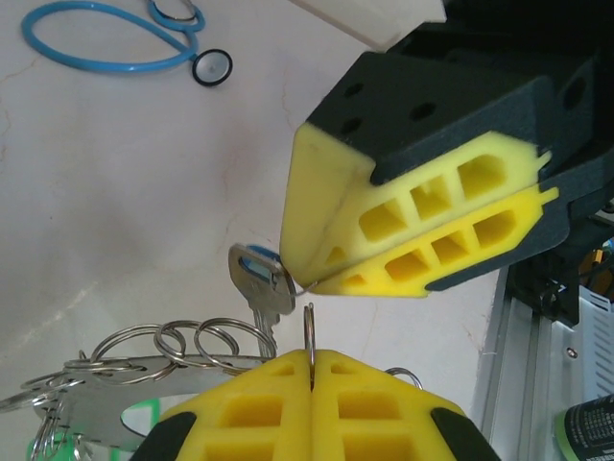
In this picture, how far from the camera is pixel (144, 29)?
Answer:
The depth is 444 mm.
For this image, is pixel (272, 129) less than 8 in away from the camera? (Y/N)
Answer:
N
